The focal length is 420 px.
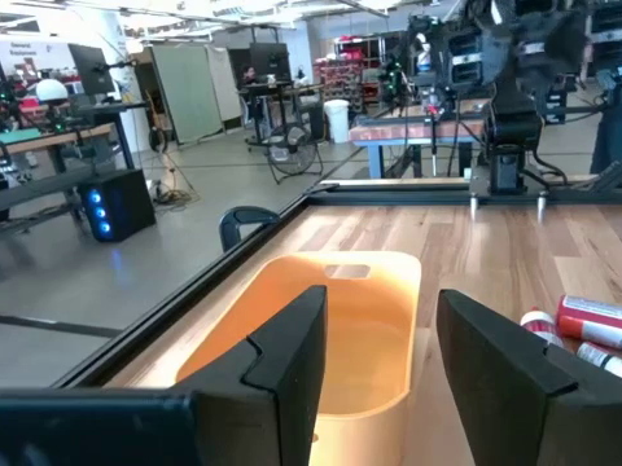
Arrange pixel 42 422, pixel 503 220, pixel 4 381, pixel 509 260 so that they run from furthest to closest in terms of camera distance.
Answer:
pixel 4 381 > pixel 503 220 > pixel 509 260 > pixel 42 422

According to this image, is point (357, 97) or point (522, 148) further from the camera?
point (357, 97)

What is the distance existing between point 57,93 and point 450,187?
3229mm

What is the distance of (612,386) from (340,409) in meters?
0.290

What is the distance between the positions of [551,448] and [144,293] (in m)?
2.661

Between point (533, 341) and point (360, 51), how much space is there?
5047 mm

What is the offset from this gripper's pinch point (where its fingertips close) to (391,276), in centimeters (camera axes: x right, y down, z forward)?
(5.5, 2.0, 27.7)

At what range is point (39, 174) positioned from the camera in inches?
137.50

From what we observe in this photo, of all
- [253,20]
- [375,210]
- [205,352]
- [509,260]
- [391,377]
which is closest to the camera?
[205,352]

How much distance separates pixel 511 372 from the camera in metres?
0.067

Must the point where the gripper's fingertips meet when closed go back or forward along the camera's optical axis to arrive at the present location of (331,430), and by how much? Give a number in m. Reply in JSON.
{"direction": "forward", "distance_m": 0.105}

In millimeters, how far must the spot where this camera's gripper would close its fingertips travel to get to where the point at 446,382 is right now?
261

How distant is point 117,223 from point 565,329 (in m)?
3.540

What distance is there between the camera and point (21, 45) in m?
3.728

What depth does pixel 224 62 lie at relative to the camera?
4.818 m

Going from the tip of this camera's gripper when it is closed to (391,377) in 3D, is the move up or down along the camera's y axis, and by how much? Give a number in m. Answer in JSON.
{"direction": "down", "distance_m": 0.101}

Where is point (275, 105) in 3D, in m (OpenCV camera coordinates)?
(-0.386, -1.432, 4.787)

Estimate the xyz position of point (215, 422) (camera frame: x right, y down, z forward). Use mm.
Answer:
(-8, 17, 37)

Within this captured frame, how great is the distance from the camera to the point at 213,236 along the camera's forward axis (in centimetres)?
329.7

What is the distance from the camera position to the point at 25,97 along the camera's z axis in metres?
3.170

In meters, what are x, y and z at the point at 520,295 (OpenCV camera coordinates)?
(0.225, 0.067, 0.429)

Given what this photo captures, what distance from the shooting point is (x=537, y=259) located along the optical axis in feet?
1.627

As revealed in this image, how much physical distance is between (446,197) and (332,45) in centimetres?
451.0

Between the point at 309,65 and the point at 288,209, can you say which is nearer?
the point at 288,209

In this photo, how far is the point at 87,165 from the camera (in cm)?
357.1

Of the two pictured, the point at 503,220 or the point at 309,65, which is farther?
the point at 309,65

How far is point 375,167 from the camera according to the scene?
1845 millimetres
